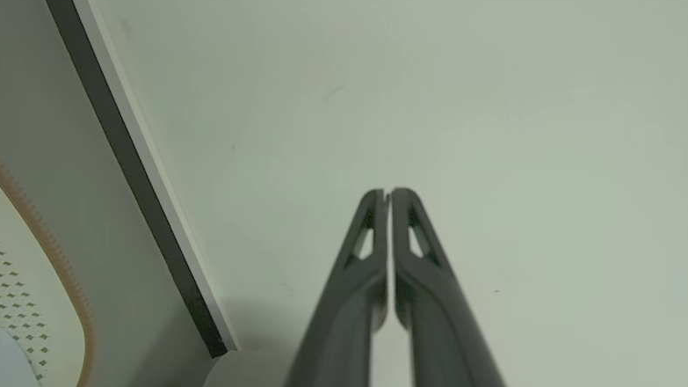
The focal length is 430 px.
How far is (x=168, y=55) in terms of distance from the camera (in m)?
0.621

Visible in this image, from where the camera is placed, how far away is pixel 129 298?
2.432 ft

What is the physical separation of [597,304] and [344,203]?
498mm

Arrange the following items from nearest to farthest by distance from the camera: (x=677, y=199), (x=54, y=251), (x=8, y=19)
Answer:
(x=54, y=251) → (x=8, y=19) → (x=677, y=199)

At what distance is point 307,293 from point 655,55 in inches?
26.77

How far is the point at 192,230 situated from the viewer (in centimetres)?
78.9

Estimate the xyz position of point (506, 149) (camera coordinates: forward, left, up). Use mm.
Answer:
(621, -244, 65)

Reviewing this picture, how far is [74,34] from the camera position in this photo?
2.034 feet

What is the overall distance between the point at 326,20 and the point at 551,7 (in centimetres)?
29.2

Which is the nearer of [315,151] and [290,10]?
[290,10]

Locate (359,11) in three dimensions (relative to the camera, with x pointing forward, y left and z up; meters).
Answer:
(0.548, -0.021, 0.239)

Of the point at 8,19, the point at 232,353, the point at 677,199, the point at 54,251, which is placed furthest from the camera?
the point at 232,353

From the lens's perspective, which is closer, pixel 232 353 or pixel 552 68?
pixel 552 68

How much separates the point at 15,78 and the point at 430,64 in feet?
1.763

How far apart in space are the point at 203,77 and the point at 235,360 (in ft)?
1.566

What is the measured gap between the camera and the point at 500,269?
740 mm

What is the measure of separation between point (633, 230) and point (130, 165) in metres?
0.832

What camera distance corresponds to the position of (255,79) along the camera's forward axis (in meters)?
0.621

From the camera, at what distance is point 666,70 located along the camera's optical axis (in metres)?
0.526

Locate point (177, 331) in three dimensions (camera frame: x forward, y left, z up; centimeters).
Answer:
(86.1, 31.6, -26.3)

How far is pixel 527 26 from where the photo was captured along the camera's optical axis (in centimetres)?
52.6

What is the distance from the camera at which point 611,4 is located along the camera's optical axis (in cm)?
49.6

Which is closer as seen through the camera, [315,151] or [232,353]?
[315,151]
